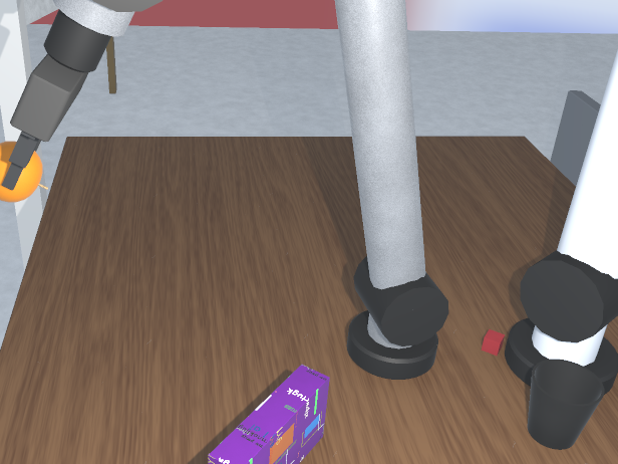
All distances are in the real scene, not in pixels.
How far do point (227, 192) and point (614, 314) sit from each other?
740mm

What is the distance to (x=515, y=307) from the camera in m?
1.15

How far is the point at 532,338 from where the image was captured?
102.6 centimetres

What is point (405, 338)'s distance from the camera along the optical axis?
3.150 feet

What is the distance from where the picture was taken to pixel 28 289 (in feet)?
3.60

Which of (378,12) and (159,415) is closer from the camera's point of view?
(378,12)

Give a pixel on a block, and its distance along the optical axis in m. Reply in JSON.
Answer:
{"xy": [493, 341], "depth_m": 1.040}

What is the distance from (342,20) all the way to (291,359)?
18.17 inches

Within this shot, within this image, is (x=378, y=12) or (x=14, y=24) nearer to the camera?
(x=378, y=12)

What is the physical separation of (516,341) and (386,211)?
296 millimetres

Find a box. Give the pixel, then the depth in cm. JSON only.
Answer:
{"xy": [276, 429], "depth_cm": 76.3}

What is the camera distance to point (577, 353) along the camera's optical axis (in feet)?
3.19

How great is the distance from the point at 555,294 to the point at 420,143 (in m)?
0.81

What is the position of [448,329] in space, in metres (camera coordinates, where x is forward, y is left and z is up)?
(1.090, -0.203, -0.142)

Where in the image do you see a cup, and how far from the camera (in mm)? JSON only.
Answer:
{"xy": [556, 415], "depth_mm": 867}

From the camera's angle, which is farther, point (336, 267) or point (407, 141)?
point (336, 267)

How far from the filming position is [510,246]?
131.3 centimetres

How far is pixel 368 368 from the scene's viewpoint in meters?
0.98

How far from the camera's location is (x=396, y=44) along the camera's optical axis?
76.7cm

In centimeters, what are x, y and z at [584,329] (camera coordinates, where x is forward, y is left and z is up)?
(92.1, -33.5, -11.9)
